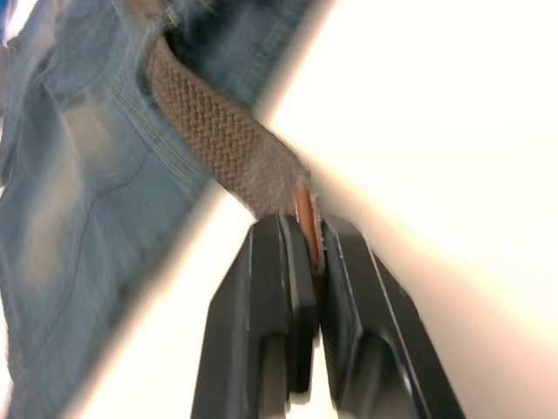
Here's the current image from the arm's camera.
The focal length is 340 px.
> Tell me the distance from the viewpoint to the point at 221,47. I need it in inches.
About 6.0 inches.
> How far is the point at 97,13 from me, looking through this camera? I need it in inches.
Close to 11.1 inches.
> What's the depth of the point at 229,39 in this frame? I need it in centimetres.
Around 15.0 centimetres.
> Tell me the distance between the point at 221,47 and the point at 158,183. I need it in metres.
It's about 0.073 metres.
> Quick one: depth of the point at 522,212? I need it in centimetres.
The point at 522,212 sits about 8.0 centimetres away.
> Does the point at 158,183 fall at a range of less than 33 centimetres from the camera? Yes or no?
yes
